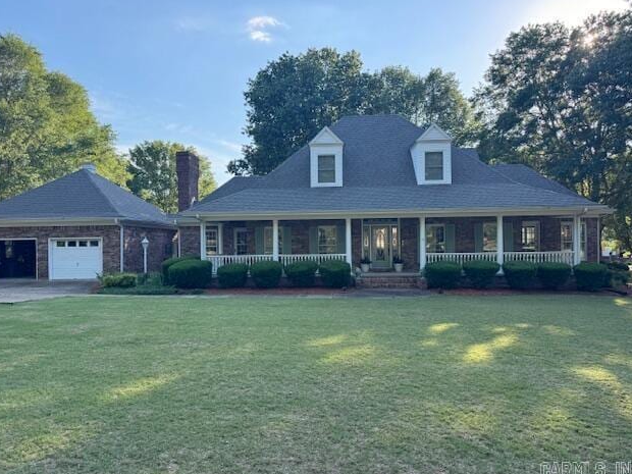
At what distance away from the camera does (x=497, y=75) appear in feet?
88.2

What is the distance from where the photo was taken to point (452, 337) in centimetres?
747

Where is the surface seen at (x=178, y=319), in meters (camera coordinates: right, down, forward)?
(-3.10, 1.87, 9.49)

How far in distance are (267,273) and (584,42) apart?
2195 centimetres

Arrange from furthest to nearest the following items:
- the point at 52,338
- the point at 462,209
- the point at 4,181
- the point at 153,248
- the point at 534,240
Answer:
the point at 4,181 → the point at 153,248 → the point at 534,240 → the point at 462,209 → the point at 52,338

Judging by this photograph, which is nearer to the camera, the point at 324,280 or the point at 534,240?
the point at 324,280

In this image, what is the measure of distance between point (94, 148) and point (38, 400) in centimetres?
3224

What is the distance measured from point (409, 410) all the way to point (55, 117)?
3659 centimetres

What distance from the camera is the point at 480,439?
3.54 metres

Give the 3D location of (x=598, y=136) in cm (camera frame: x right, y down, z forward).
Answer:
(1489, -531, 2204)

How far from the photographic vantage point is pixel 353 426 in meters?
3.82

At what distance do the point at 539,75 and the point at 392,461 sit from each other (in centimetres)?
2783

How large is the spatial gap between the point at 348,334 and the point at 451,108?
30.6 metres

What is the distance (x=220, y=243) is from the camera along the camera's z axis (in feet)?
62.4

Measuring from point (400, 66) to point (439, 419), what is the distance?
112 ft

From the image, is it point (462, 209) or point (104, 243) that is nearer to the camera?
point (462, 209)

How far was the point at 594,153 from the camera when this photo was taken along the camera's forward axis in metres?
21.7

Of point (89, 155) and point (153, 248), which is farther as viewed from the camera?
point (89, 155)

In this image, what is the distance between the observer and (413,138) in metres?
19.7

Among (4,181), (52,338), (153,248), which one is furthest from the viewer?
(4,181)

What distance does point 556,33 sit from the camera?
24751mm

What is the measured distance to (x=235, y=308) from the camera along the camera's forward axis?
11198mm

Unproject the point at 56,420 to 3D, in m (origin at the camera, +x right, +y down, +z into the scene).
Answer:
(-2.44, 1.73, 3.95)
